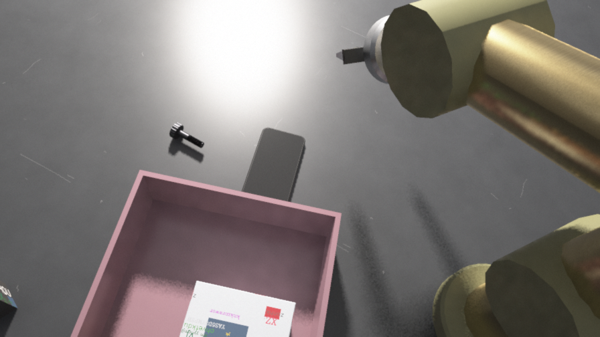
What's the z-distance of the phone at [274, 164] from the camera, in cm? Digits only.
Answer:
66.9
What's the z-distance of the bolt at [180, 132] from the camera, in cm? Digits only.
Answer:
66.8
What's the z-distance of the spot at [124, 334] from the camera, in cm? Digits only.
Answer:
54.2
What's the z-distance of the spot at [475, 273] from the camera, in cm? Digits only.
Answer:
59.3
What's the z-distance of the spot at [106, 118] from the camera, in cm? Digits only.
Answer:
68.5
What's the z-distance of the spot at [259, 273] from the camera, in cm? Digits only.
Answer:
59.5
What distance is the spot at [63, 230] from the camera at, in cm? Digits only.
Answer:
59.7
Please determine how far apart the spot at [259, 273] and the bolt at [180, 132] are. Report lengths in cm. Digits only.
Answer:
23.9
